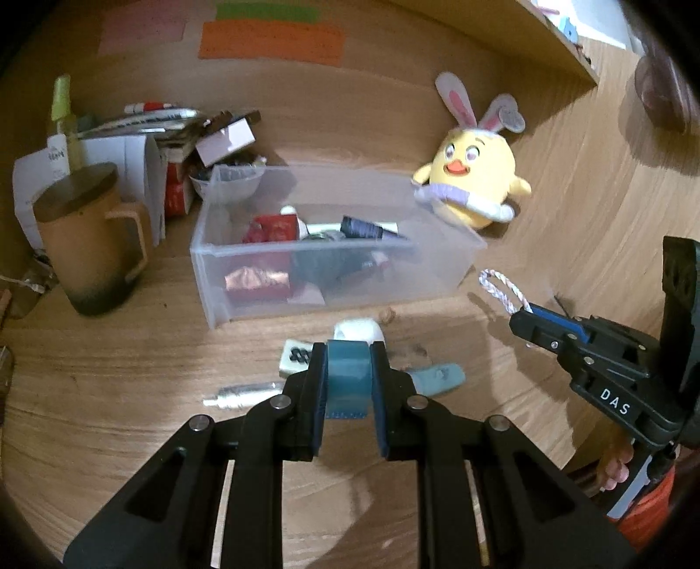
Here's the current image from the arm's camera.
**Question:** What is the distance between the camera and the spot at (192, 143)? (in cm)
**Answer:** 26.1 cm

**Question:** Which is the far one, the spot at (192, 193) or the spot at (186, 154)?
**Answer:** The spot at (192, 193)

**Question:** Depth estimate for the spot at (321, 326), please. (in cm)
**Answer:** 22.5 cm

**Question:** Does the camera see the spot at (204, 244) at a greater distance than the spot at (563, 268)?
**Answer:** No

